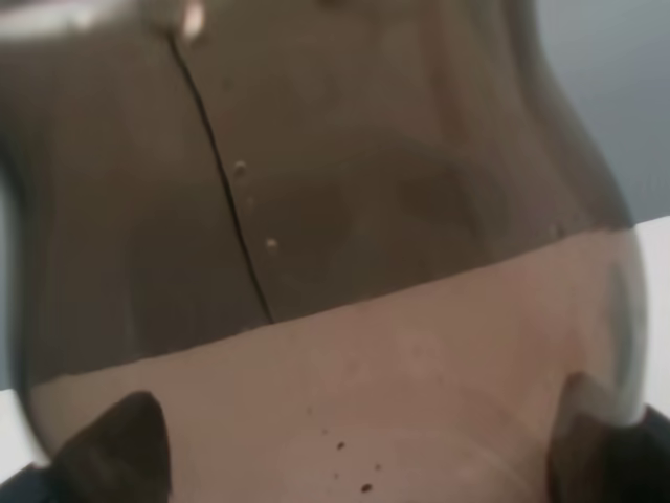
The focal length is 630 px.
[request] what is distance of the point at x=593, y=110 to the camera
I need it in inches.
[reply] 16.8
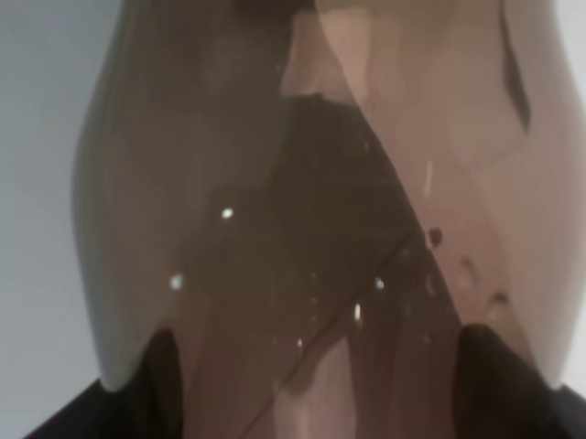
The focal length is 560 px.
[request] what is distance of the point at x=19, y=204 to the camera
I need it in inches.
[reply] 11.3
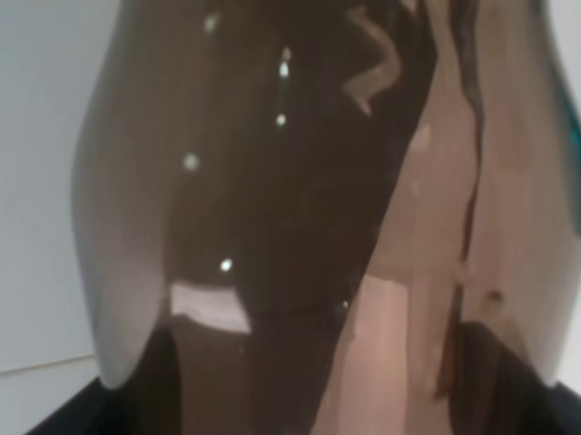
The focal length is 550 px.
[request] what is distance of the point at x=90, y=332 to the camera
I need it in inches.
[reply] 16.3
